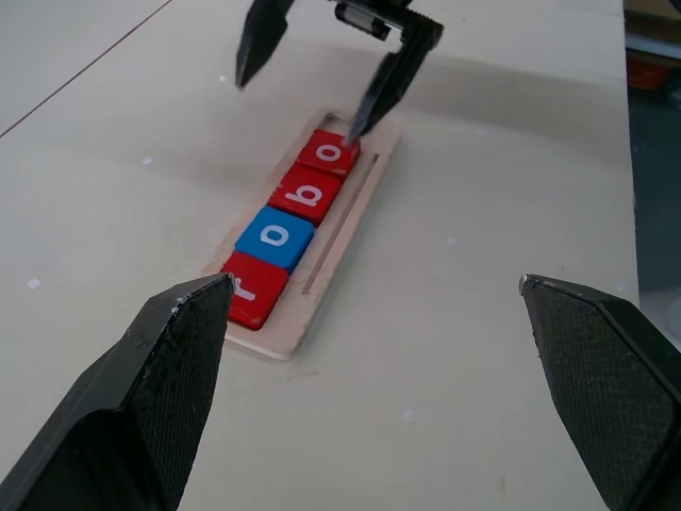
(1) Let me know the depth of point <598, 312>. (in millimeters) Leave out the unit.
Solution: 73
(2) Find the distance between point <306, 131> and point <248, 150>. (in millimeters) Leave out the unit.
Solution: 39
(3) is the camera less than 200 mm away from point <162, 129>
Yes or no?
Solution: No
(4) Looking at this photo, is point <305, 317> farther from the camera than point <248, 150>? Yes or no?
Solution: No
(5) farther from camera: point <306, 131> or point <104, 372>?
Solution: point <306, 131>
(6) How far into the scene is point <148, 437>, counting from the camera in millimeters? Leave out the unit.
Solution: 62
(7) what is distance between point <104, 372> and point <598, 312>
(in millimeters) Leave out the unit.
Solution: 81
